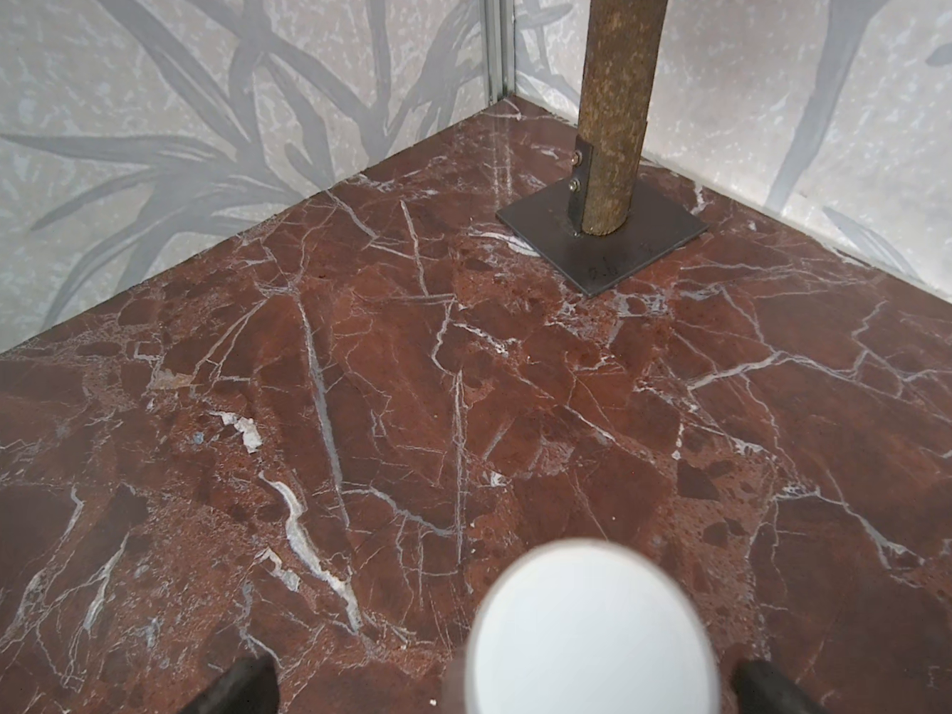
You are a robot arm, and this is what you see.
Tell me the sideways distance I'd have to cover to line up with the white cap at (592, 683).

right by 1.4 cm

